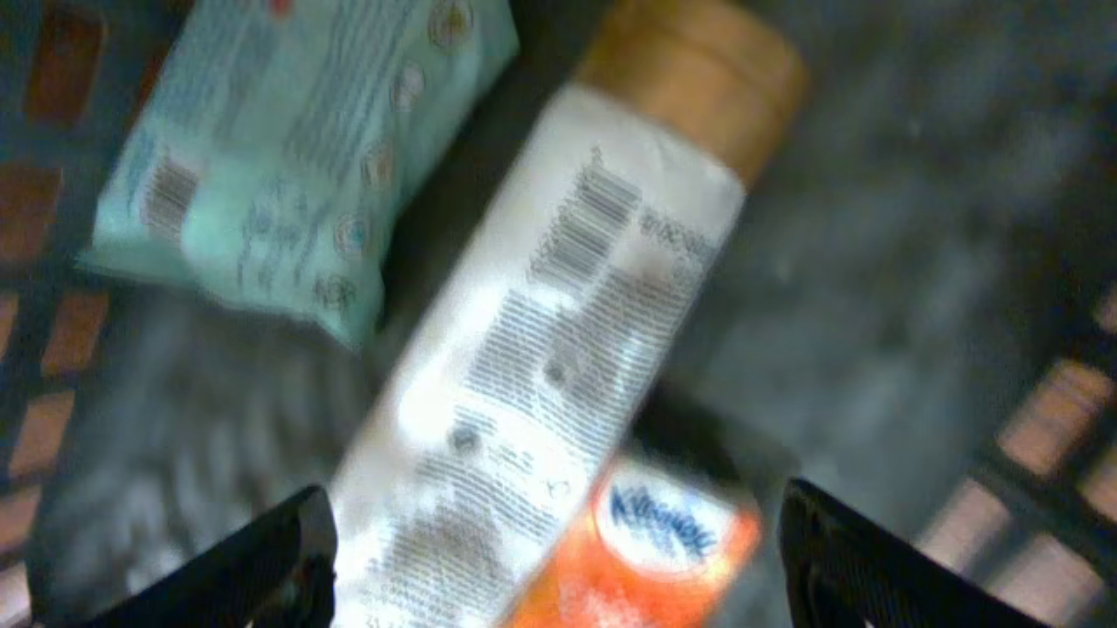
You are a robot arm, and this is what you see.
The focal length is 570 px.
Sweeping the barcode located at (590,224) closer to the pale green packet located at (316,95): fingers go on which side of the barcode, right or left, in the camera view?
Right.

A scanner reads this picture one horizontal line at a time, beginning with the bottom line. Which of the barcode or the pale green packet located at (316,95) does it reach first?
The barcode.

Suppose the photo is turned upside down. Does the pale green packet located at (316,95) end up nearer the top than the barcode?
No.

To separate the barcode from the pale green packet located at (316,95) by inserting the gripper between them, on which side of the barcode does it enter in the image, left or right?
Left.

